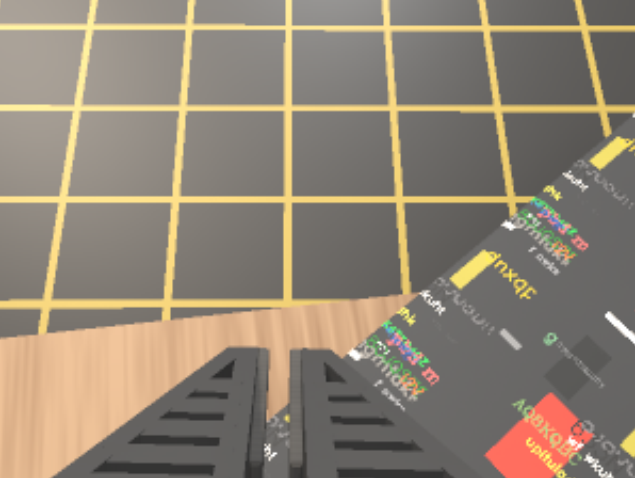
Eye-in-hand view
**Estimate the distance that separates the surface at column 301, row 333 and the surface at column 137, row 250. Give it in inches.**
Around 3 in.

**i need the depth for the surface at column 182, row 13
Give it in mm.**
Roughly 311 mm from the viewpoint.

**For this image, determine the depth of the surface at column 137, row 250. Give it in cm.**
It's about 26 cm away.

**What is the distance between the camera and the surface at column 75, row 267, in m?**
0.26 m.

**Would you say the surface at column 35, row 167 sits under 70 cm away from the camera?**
Yep.

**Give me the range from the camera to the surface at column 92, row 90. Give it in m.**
That's 0.29 m.

